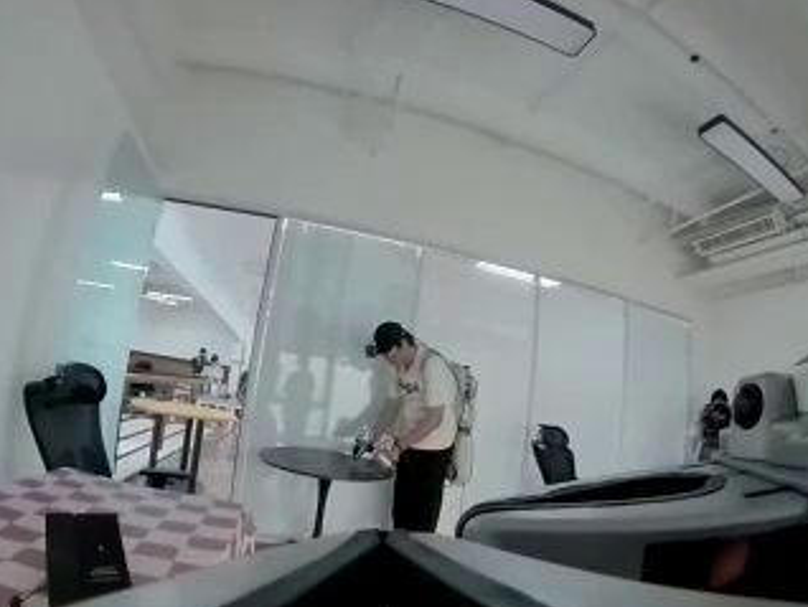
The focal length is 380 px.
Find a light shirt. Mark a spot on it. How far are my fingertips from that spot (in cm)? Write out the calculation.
Where the fingertips would meet: at (402, 518), depth ≈ 11.0 cm
Light shirt: at (425, 387), depth ≈ 217.8 cm
Forward = object depth - fingertip depth = 217.8 - 11.0 = 206.8 cm
Right of the fingertips ≈ 27.3 cm
Down from the fingertips ≈ 20.6 cm
Straight-line distance = √(forward² + right² + down²) = √(206.8² + 27.3² + 20.6²) = 209.6 cm
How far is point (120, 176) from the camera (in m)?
1.926
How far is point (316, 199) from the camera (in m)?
2.772
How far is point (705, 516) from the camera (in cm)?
8.1
